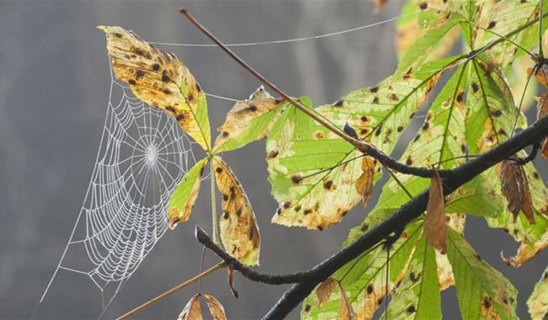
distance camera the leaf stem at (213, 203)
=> Roughly 0.705 m.
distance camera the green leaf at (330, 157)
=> Roughly 0.750 m.
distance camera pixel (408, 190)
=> Roughly 0.786 m.
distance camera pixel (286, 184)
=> Roughly 0.750 m.
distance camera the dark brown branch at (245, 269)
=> Roughly 0.605 m.
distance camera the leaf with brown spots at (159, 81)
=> Roughly 0.683 m.
